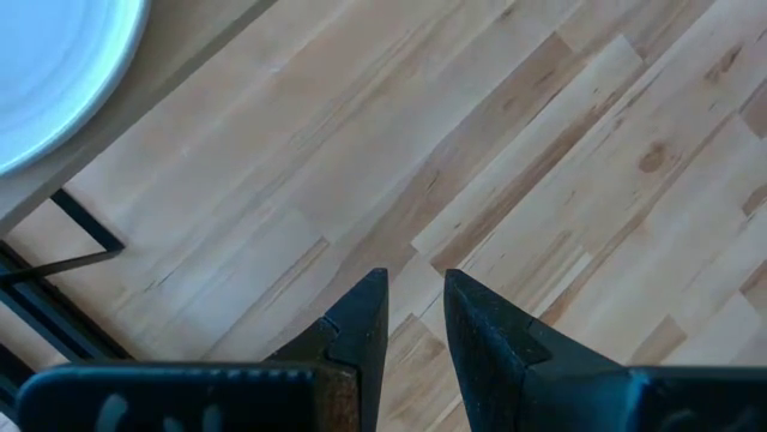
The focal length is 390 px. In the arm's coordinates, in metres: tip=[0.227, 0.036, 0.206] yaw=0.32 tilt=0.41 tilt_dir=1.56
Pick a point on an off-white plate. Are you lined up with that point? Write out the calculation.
Off-white plate: pixel (67, 37)
Where the gripper would land: (363, 252)
Offset right in the picture ≈ -0.135 m
Offset up in the picture ≈ 0.098 m
Picture right, in the arm's axes = (cos(yaw), sin(yaw)) = (cos(0.32), sin(0.32)) = (0.949, 0.315)
Picture up, in the arm's axes = (-sin(yaw), cos(yaw)) = (-0.315, 0.949)
Move = offset right × picture right + offset up × picture up = -0.135 × (0.949, 0.315) + 0.098 × (-0.315, 0.949) = (-0.159, 0.050) m
Goal = tip + move = (0.227, 0.036) + (-0.159, 0.050) = (0.068, 0.086) m
Length of the move = √((-0.159)² + 0.050²) = 0.167 m
Lined up (within 0.02 m)? 0.167 ≥ 0.02, so no
